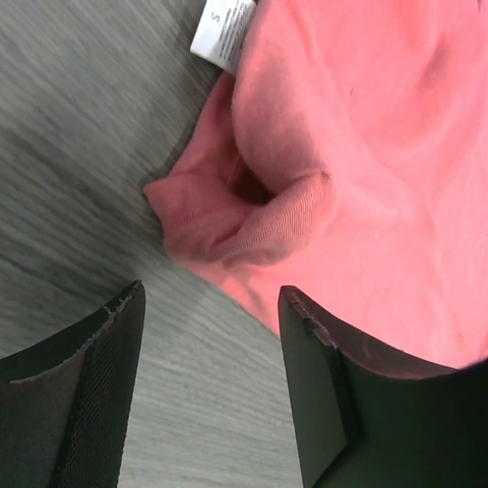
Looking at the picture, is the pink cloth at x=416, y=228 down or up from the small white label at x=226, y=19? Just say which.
down

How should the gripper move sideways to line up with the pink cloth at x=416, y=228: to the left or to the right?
right

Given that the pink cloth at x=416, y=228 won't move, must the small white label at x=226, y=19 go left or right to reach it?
right

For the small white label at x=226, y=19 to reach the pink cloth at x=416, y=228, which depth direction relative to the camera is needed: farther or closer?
farther

